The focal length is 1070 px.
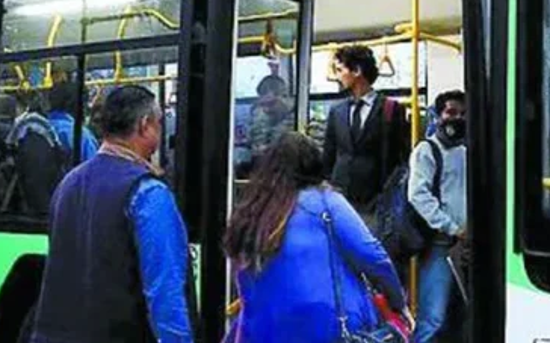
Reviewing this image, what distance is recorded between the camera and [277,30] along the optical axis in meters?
5.33

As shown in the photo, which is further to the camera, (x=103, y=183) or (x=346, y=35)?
(x=346, y=35)

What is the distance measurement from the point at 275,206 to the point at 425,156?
4.43 ft

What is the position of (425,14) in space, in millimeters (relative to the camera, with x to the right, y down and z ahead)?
(962, -1008, 6798)

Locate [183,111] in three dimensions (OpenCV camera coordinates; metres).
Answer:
(-0.40, -0.26, 4.71)

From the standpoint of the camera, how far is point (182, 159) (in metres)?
4.73

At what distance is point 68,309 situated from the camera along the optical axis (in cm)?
358

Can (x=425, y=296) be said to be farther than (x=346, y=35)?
No

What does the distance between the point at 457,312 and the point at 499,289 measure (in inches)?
65.0

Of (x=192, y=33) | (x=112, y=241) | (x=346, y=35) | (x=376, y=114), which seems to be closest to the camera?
(x=112, y=241)

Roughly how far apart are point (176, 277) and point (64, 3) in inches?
91.4

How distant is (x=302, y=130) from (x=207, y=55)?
1.03 metres

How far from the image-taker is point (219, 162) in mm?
4619

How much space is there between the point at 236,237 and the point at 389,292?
23.2 inches

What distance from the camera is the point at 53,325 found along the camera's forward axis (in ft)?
11.8

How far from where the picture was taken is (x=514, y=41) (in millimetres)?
3678

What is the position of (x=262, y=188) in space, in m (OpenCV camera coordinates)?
(-0.05, 0.06, 3.91)

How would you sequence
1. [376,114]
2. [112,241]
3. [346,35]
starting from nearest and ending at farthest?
[112,241] → [376,114] → [346,35]

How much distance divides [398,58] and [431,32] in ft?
1.38

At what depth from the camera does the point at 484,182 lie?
12.3ft

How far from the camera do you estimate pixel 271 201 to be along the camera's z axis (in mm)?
3880

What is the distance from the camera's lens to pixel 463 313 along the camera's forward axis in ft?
17.6

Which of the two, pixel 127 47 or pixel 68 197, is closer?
pixel 68 197
